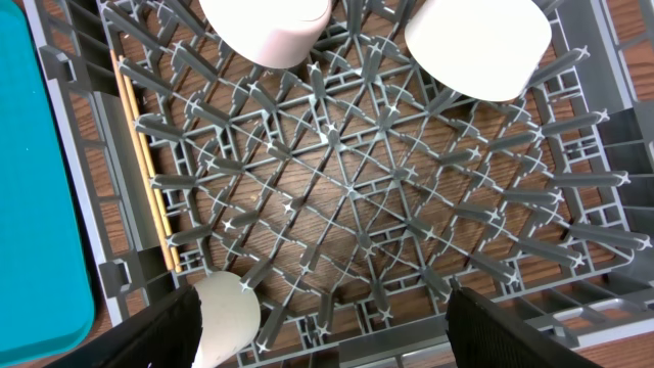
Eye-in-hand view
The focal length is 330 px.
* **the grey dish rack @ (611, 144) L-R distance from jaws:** 0.28 m right
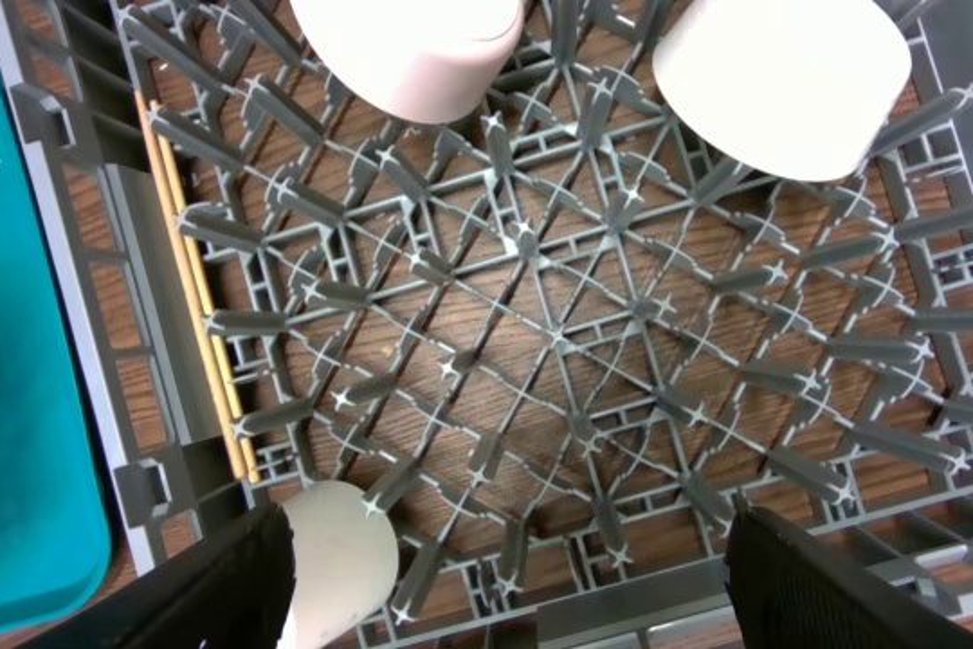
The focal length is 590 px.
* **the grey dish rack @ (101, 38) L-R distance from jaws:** 0.25 m left
